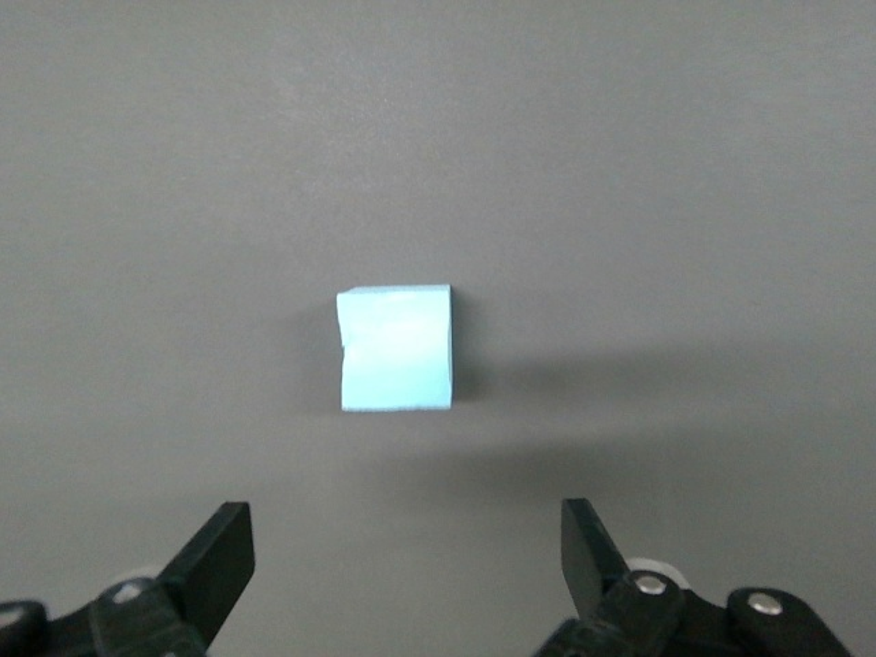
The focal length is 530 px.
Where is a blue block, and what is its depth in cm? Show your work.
Pixel: (397, 341)
Edges: (343, 349), (450, 346)
Span in pixels = sqrt((450 - 343)^2 + (349 - 346)^2) = 107 px
Physical span: about 5.5 cm
Distance from the camera = focal length * physical span / span in pixels = 530 * 5.5 / 107 = 27.2 cm
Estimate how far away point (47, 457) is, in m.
0.352
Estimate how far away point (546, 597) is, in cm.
36.0
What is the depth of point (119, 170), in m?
0.324
